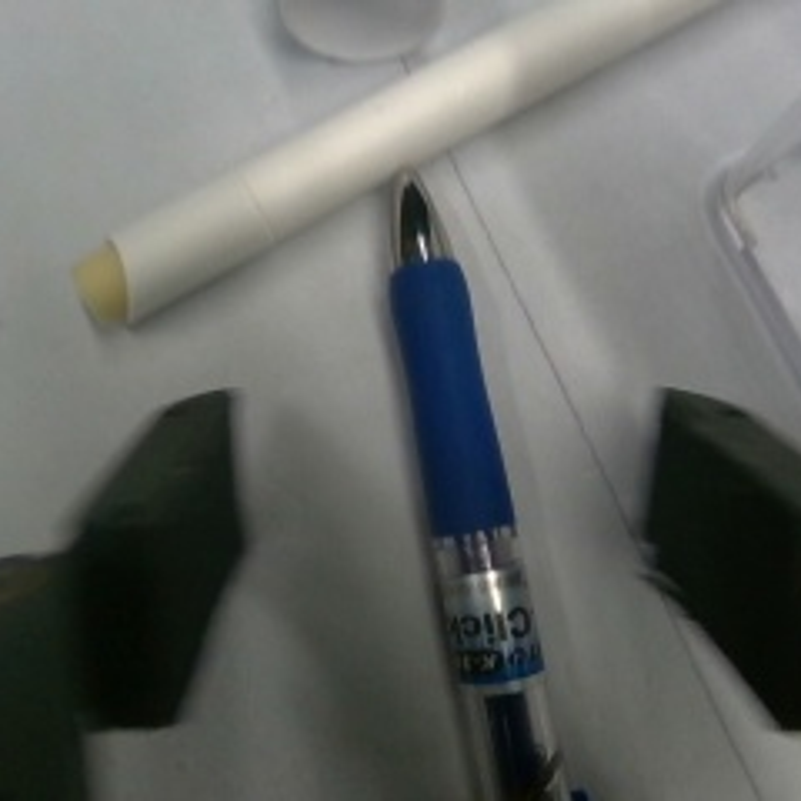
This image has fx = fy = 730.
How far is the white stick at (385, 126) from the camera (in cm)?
10.9
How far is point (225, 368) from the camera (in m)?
0.11
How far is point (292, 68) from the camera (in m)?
0.12
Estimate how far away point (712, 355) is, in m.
0.11
